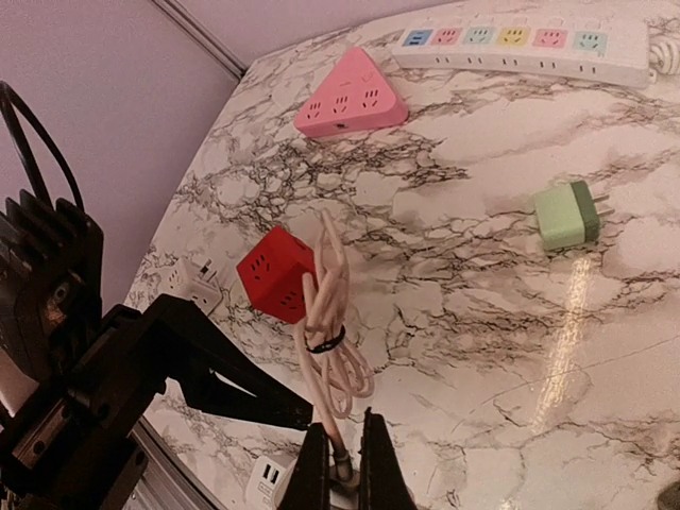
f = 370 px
How much farther from the viewer is the point at (x=310, y=24) than the point at (x=396, y=491)?
Answer:
Approx. 54.0 cm.
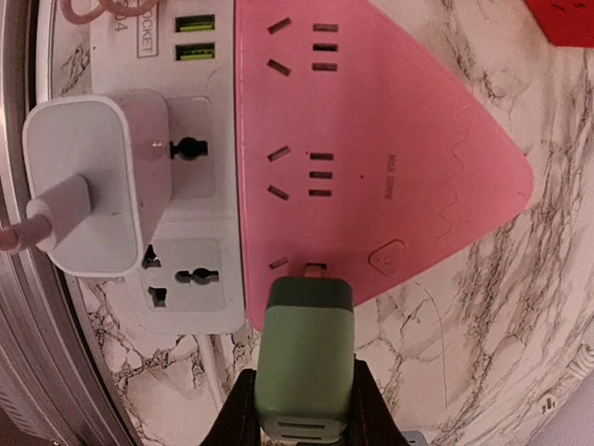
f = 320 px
How much farther from the viewer is the point at (x=112, y=400) than the point at (x=327, y=409)?
Answer:
Approx. 12.3 cm.
